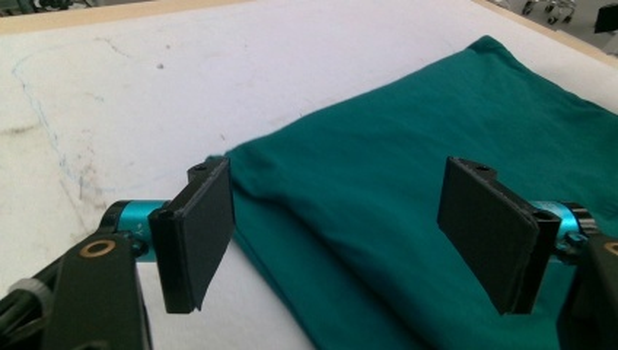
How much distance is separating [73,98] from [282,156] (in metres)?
0.157

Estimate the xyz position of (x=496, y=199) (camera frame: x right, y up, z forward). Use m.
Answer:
(0.049, -0.006, 0.082)

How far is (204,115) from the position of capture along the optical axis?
0.233m

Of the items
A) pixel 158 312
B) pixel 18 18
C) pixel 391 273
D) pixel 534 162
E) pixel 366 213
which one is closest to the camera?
pixel 158 312

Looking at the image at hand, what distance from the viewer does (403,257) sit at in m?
0.176

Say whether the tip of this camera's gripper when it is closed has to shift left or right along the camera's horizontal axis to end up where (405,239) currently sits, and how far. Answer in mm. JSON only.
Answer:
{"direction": "right", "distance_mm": 47}

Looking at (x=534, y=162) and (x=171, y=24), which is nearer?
(x=534, y=162)

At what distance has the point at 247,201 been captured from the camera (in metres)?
0.184

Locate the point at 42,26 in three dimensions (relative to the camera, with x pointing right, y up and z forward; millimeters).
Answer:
(-234, 130, 277)

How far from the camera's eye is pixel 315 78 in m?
0.291

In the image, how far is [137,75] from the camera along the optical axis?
9.93 inches

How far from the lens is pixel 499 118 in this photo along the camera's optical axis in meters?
0.286

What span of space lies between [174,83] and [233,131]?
7.3cm

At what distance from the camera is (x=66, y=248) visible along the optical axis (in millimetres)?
154

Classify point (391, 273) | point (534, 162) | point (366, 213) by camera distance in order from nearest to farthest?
1. point (391, 273)
2. point (366, 213)
3. point (534, 162)

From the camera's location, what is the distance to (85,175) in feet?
0.601

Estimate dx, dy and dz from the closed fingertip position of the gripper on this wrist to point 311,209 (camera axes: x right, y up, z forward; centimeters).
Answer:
(-0.8, -1.2, 7.2)

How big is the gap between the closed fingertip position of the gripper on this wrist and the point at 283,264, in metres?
0.068

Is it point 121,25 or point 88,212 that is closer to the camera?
point 88,212

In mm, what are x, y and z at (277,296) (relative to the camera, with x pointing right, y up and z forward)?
(-15, -60, 156)

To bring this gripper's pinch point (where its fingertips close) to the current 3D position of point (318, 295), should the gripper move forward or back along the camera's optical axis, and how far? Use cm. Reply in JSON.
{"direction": "forward", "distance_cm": 4.4}

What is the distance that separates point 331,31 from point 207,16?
13.7cm

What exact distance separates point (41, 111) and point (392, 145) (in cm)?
24.3

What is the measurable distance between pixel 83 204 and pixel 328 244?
0.443ft

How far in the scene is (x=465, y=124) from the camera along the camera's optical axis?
26.9 cm

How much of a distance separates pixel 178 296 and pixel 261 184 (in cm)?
12.0

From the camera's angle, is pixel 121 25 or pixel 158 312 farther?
pixel 121 25
